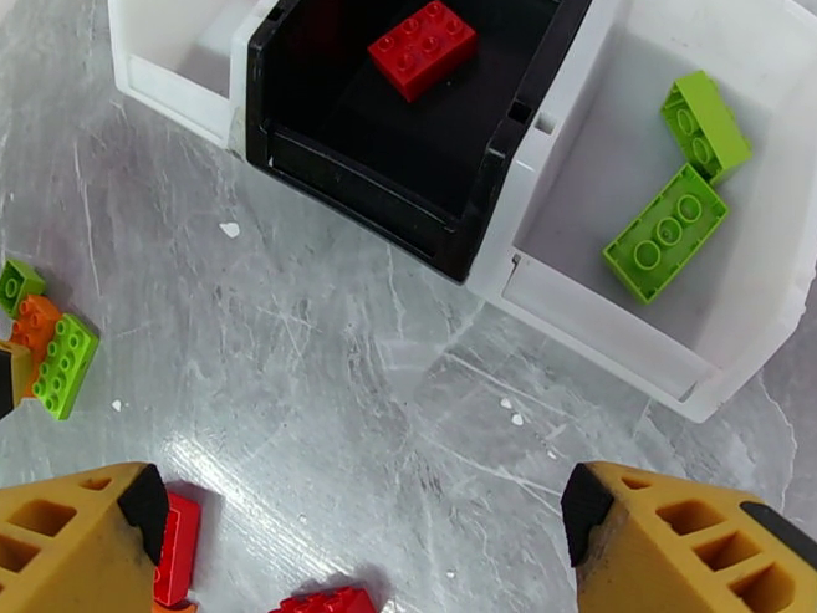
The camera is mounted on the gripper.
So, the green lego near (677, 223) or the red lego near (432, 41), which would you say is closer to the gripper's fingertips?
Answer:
The green lego
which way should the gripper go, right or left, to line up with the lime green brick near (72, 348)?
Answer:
Left
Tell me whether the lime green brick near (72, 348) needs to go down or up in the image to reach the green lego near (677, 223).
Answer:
Up
